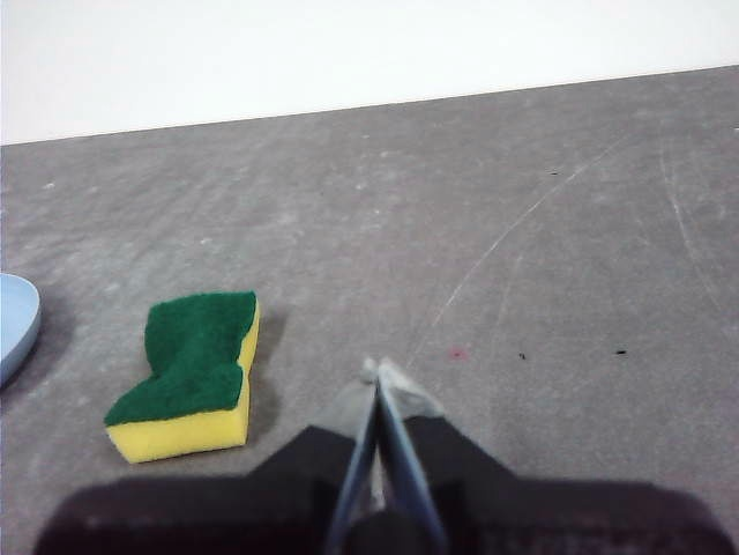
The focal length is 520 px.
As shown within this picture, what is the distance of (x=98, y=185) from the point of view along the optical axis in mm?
629

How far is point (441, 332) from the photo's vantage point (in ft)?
1.07

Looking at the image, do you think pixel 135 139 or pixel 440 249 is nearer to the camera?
pixel 440 249

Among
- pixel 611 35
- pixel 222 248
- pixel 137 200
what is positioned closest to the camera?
pixel 222 248

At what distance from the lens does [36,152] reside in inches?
31.23

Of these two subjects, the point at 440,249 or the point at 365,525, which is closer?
the point at 365,525

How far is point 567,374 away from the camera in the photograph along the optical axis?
0.934 feet

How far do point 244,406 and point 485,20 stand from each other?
0.61 meters

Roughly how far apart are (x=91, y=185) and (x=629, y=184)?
592 millimetres

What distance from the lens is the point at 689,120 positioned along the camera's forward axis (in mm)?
551

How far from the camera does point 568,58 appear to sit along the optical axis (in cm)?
70.1

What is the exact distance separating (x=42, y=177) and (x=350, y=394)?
0.74 metres

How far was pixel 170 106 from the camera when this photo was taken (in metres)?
0.79

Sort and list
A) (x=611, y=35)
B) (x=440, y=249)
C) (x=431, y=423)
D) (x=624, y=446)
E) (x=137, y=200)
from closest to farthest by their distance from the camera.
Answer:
1. (x=431, y=423)
2. (x=624, y=446)
3. (x=440, y=249)
4. (x=137, y=200)
5. (x=611, y=35)

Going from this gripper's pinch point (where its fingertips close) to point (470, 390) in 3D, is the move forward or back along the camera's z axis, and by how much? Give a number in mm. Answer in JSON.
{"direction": "forward", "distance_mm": 151}

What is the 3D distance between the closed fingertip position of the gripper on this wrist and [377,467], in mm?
137

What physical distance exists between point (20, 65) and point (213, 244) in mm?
570

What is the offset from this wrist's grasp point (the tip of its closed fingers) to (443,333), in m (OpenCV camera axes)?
(0.041, 0.010, 0.192)

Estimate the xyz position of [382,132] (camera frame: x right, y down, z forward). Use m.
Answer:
(0.005, -0.181, 0.656)

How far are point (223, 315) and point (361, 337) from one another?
0.09 m

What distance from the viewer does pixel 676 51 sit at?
2.238 ft

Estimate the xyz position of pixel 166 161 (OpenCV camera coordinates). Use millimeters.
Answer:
(-272, -147, 672)

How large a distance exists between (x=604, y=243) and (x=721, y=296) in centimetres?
8.6

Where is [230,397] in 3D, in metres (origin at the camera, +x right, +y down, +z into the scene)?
(-0.073, 0.060, 0.258)

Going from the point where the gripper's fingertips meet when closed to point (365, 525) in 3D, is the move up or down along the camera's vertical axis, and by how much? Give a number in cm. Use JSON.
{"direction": "down", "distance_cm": 2.4}

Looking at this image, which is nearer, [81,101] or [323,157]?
[323,157]

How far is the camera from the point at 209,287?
1.333 ft
